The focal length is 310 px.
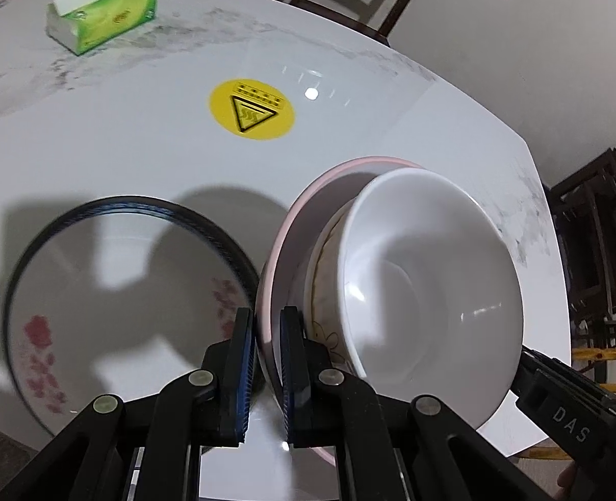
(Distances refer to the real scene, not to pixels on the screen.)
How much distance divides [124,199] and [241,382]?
0.621 feet

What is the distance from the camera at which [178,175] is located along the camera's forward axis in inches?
10.18

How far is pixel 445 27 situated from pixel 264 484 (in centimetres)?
138.1

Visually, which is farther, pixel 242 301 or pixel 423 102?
pixel 423 102

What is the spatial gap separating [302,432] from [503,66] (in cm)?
154.5

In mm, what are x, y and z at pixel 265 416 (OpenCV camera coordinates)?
(-30, 130, 221)

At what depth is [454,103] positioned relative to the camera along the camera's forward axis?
538 mm

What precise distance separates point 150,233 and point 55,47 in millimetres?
323

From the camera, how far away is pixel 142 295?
0.680ft

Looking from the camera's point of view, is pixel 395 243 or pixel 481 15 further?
pixel 481 15

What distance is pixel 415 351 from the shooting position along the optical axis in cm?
16.4

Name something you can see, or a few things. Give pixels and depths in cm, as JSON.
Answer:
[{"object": "white marble-patterned table", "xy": [95, 135], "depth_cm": 23.6}, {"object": "round yellow warning sticker", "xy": [252, 109], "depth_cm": 31.8}, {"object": "green tissue pack", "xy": [103, 13], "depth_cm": 23.1}, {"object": "shallow pink plate", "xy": [299, 222], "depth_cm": 13.5}]

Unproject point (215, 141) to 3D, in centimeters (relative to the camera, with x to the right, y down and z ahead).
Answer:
(-8.9, -10.7, 28.6)

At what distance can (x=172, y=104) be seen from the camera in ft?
0.921

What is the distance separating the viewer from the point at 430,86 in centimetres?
52.1

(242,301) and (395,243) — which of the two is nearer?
(395,243)

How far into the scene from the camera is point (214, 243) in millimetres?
226

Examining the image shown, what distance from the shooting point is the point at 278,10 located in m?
0.428
